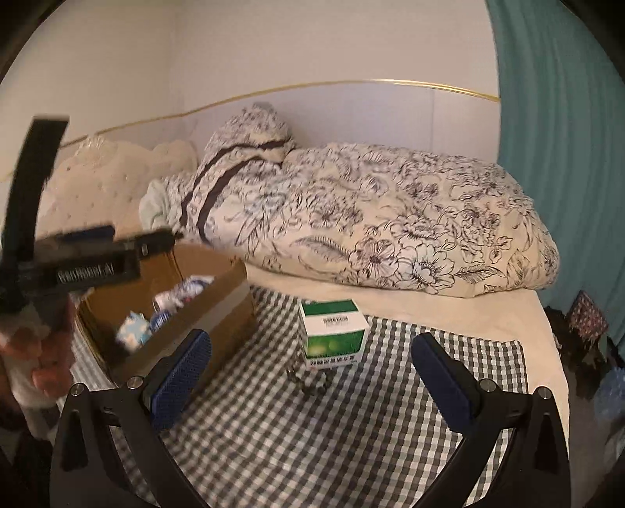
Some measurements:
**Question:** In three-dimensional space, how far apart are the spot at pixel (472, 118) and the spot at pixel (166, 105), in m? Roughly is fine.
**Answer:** 1.98 meters

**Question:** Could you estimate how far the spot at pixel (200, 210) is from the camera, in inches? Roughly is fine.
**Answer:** 24 inches

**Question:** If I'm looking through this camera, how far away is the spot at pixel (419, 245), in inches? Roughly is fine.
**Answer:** 19 inches

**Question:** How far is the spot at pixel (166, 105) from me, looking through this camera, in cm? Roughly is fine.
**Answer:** 130 centimeters

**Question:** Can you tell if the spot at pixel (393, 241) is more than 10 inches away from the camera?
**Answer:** yep

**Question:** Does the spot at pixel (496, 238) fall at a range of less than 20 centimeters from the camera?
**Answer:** nope

